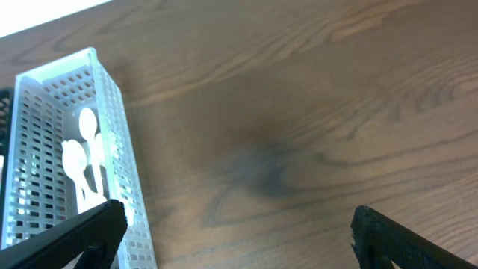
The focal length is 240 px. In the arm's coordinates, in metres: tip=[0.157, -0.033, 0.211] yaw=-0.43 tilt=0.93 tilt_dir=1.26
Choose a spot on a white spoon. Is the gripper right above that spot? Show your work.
White spoon: at (88, 123)
Going straight down, the gripper lands at: (267, 250)
Error right in the picture ~ -0.284 m
Error up in the picture ~ 0.188 m
Picture right, in the arm's axes = (cos(yaw), sin(yaw)) = (cos(-0.43), sin(-0.43)) = (0.909, -0.417)
Picture up, in the arm's axes = (-sin(yaw), cos(yaw)) = (0.417, 0.909)
Move = error right * picture right + error up * picture up = -0.284 * (0.909, -0.417) + 0.188 * (0.417, 0.909) = (-0.180, 0.289) m
Goal = tip + move = (0.157, -0.033) + (-0.180, 0.289) = (-0.023, 0.256) m
Distance to move = sqrt((-0.180)**2 + 0.289**2) = 0.340 m
Lined up (within 0.02 m)? 0.340 >= 0.02, so no
